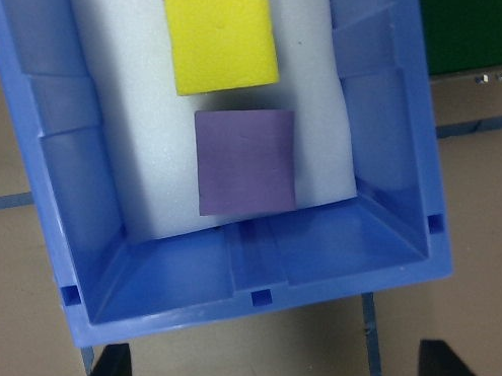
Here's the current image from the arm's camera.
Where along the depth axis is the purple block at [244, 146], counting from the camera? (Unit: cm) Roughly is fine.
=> about 27 centimeters
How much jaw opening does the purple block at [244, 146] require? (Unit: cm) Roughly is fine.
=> about 6 centimeters
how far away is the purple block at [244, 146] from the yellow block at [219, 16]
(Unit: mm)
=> about 73 millimeters
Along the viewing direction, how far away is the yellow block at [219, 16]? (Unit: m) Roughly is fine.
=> about 0.26 meters
